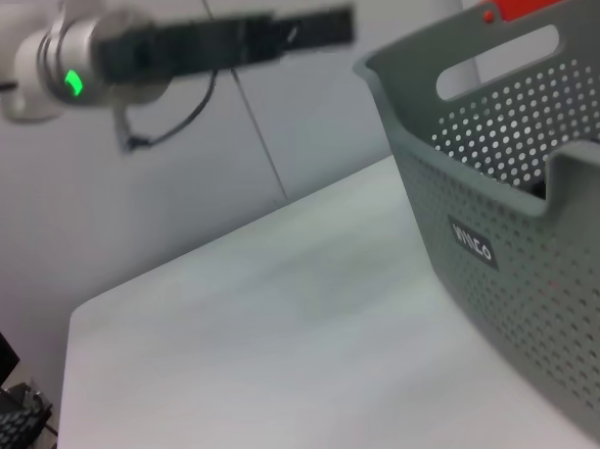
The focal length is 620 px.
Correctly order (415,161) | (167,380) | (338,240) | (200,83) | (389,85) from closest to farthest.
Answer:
1. (415,161)
2. (389,85)
3. (167,380)
4. (338,240)
5. (200,83)

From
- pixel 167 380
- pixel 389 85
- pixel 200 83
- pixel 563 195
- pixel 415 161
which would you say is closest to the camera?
pixel 563 195

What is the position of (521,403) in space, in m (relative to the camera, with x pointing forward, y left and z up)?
(0.387, -0.138, -0.112)

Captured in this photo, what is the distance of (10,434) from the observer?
3.127 feet

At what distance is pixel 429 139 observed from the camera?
1.716ft

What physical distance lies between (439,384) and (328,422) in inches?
3.22

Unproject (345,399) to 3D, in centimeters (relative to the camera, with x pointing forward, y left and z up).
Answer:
(44.9, -3.3, -12.8)

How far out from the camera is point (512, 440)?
1.200ft

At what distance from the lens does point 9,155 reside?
2.403 feet

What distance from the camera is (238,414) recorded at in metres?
0.481

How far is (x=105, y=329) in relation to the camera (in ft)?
2.297

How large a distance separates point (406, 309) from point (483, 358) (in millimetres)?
95

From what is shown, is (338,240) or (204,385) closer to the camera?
(204,385)

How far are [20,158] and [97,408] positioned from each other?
33.2cm

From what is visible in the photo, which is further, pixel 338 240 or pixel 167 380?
pixel 338 240

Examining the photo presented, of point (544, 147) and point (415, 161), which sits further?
point (544, 147)

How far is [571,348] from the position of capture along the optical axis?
305 millimetres

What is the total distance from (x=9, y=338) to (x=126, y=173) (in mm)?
267

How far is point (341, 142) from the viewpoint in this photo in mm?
842

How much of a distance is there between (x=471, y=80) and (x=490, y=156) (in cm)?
34.3

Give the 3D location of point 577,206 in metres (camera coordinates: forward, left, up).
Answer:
(0.241, -0.107, 0.007)

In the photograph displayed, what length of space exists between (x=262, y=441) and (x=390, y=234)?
10.71 inches

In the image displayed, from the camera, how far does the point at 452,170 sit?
0.334m
